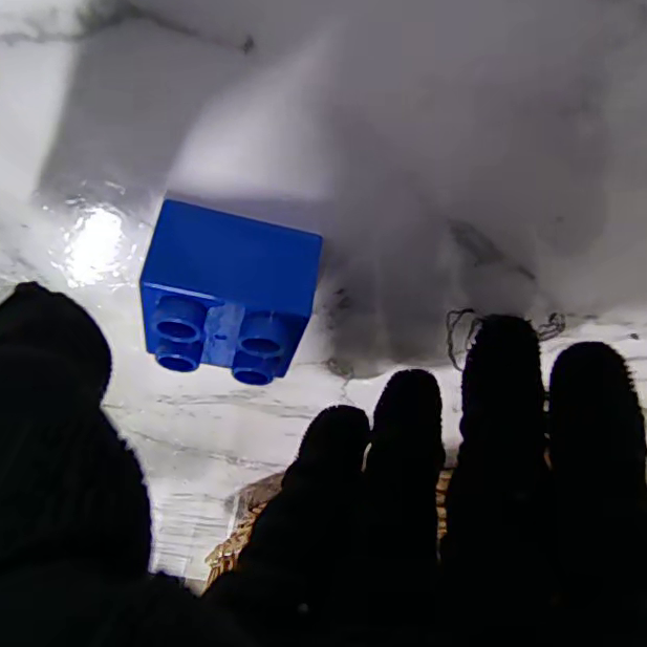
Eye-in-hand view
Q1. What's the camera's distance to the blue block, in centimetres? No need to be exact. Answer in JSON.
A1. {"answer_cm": 11}

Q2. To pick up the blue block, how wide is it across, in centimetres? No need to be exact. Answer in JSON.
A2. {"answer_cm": 3}

